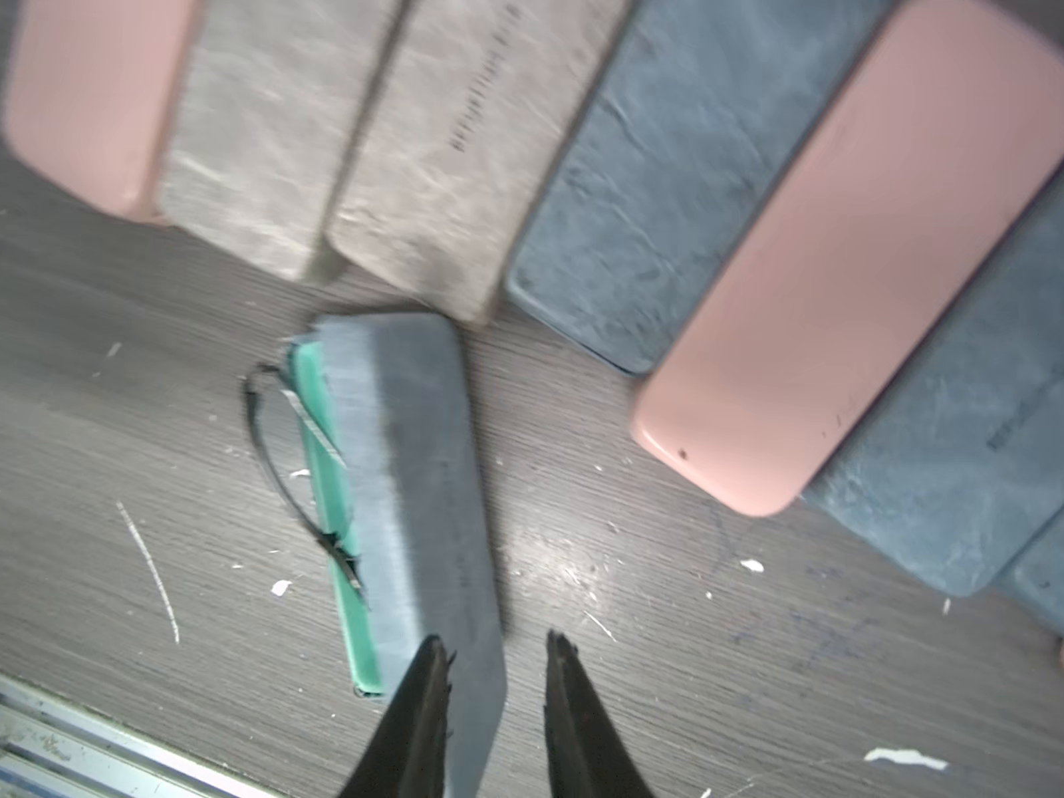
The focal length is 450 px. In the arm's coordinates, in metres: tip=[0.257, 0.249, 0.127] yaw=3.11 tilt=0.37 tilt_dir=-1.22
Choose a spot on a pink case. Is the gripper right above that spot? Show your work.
Pink case: at (951, 126)
Going straight down, the gripper lands at: (546, 488)
Offset right in the picture ~ 0.124 m
Offset up in the picture ~ 0.124 m
Picture right, in the arm's axes = (cos(yaw), sin(yaw)) = (cos(3.11), sin(3.11)) = (-1.000, 0.032)
Picture up, in the arm's axes = (-sin(yaw), cos(yaw)) = (-0.032, -1.000)
Move = offset right * picture right + offset up * picture up = 0.124 * (-1.000, 0.032) + 0.124 * (-0.032, -1.000) = (-0.128, -0.120) m
Target = tip + move = (0.257, 0.249) + (-0.128, -0.120) = (0.129, 0.129) m
Length of the move = sqrt((-0.128)**2 + (-0.120)**2) = 0.175 m
Lined up (within 0.02 m)? 0.175 >= 0.02, so no
